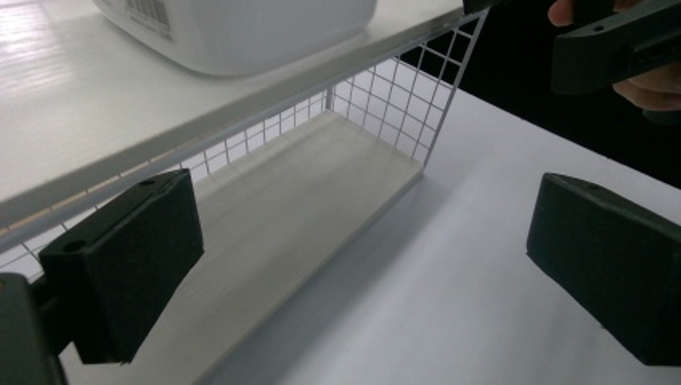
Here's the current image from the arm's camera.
What's the extra depth of the spot at 453,199 beyond the spot at 140,113? Roughly is fine.

The spot at 453,199 sits 270 millimeters further back.

What's the extra depth of the spot at 464,307 beyond the spot at 249,350? Roughly is fine.

The spot at 464,307 sits 46 millimeters further back.

What's the extra depth of the spot at 323,320 beyond the spot at 188,151? Roughly is fine.

The spot at 323,320 sits 153 millimeters further back.

I want to know how far the spot at 418,185 is from the camera. Roughly is fine.

Around 401 millimeters.

